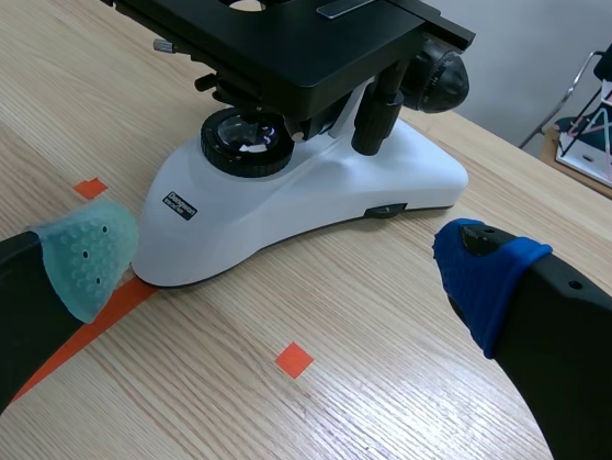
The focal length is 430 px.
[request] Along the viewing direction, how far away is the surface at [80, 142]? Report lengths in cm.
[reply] 37.7 centimeters
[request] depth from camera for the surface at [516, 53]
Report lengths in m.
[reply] 1.209 meters
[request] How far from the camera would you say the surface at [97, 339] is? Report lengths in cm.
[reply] 27.2 centimeters
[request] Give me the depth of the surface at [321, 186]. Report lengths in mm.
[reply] 323 millimeters
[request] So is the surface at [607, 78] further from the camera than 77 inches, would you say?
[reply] no
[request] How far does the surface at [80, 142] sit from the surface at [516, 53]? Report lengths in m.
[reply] 1.237 meters
